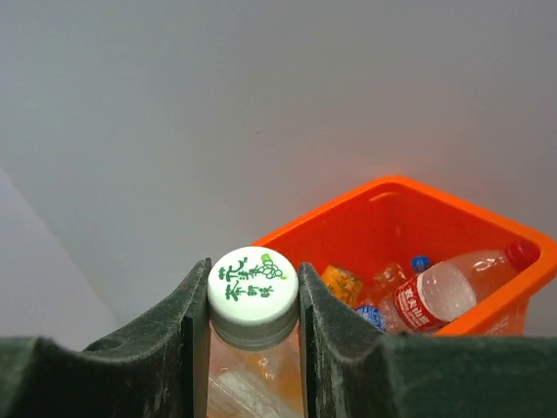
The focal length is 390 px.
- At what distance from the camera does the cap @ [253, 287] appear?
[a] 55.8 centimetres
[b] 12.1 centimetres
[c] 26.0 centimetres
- [b]
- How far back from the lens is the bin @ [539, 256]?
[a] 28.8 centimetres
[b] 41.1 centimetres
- [b]
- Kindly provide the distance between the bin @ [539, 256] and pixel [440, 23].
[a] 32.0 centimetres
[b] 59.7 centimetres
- [a]
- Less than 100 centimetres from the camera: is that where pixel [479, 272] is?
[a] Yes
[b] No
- [a]
